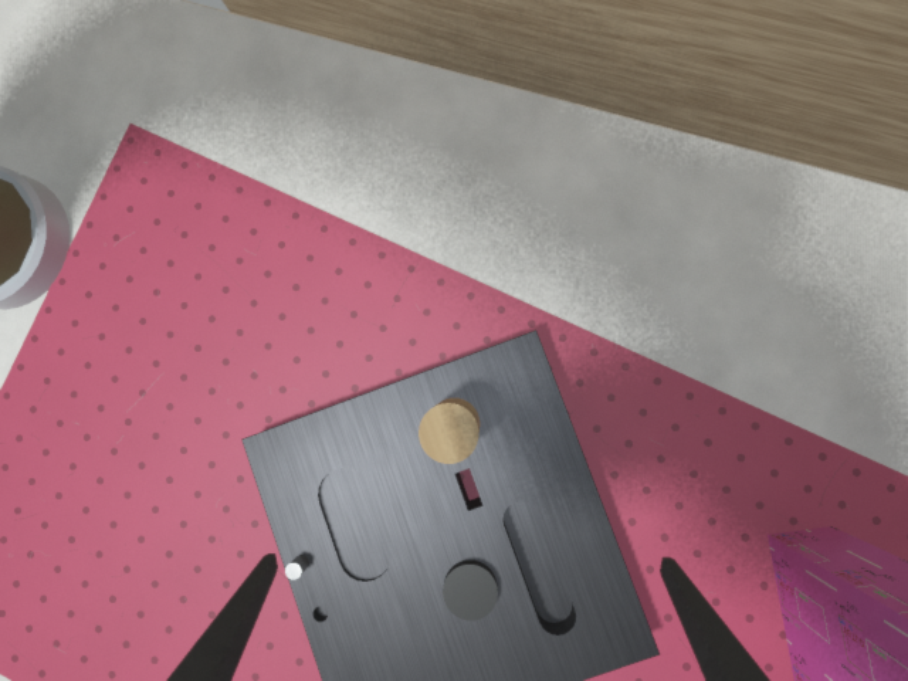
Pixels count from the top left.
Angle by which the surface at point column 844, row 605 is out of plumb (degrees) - 0 deg
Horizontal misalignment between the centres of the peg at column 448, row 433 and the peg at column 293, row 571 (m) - 0.116 metres
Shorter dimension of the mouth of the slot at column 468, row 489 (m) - 0.009 metres
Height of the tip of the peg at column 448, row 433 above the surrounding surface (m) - 0.042 metres
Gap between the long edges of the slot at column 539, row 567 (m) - 0.021 metres
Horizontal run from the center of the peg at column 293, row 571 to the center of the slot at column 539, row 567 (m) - 0.132 metres
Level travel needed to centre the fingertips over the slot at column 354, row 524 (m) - 0.080 metres
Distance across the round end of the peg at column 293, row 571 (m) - 0.009 metres
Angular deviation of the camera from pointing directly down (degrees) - 5 deg
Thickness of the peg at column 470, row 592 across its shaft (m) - 0.029 metres
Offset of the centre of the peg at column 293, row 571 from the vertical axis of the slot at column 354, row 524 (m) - 0.037 metres
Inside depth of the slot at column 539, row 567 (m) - 0.014 metres
